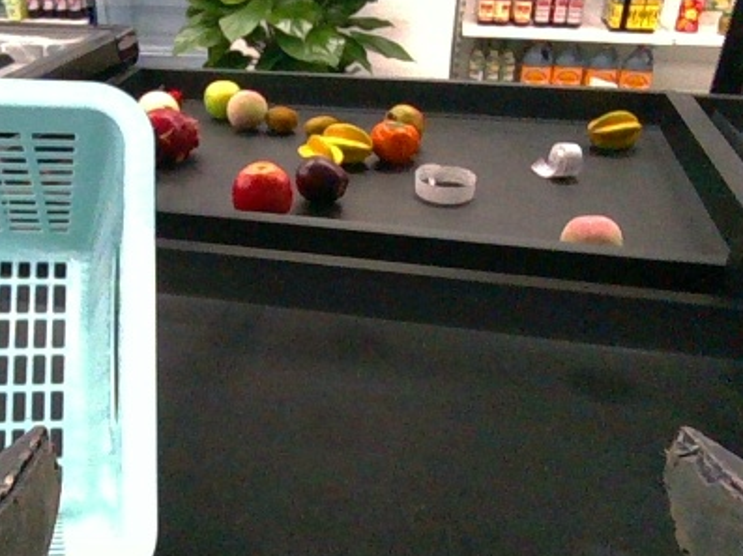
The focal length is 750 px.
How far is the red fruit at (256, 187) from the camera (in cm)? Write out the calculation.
Actual span ≈ 8.9 cm
Endpoints: (233, 187), (291, 187)
Apparent span = 291 - 233 = 58 px
Depth = focal length * actual span / apparent span = 750 * 8.9 / 58 = 115.1 cm
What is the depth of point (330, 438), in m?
0.729
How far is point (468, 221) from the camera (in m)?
1.128
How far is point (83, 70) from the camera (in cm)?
151.9
